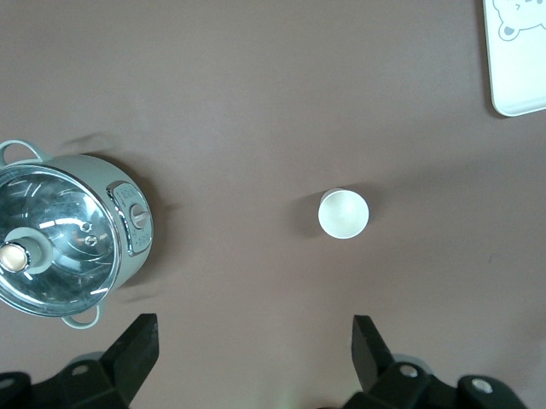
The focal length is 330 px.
Camera-to-spot at (207, 155) range in centimeters? Roughly is fine. In this image, the depth of the spot at (207, 155) is roughly 58 cm.
Given 200 cm, is the spot at (246, 295) nearer the camera than that? (yes/no) yes
For this image, determine the depth of the spot at (367, 328). I need it in centimeters. Roughly is fine. The z-distance from the camera to the spot at (367, 328) is 13 cm.
Depth of the spot at (111, 175) from the viewer in centimeters? Roughly is fine. In this image, the depth of the spot at (111, 175) is roughly 53 cm.
